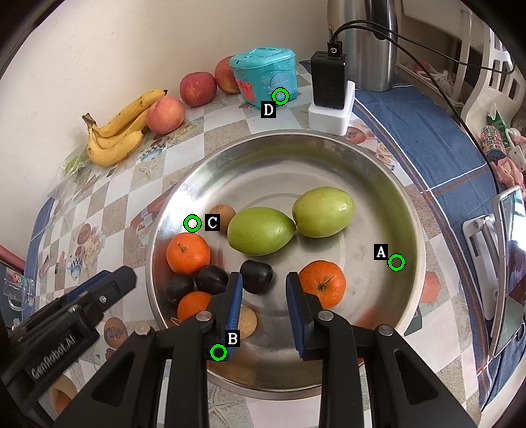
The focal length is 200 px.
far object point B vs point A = Point A.
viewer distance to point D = 25.1 centimetres.
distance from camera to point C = 19.8 centimetres.
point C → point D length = 21.9 centimetres.
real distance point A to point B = 14.3 centimetres.
